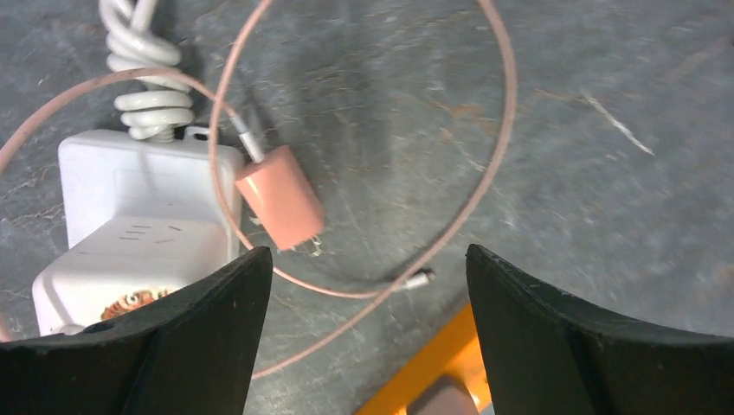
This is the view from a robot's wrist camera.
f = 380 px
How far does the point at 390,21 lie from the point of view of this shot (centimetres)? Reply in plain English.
Measured from the camera, the point at 390,21 is 19.7 centimetres away.

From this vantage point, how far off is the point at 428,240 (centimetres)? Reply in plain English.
The z-distance from the camera to the point at 428,240 is 24.4 centimetres.

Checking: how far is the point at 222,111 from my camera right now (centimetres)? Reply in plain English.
In this image, the depth of the point at 222,111 is roughly 20.1 centimetres.

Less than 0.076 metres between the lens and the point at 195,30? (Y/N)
N

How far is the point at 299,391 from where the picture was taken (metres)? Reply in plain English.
The range from the camera to the point at 299,391 is 0.272 metres.

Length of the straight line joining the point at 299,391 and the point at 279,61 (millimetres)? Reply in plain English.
The 3D distance between the point at 299,391 and the point at 279,61 comes to 224 millimetres.

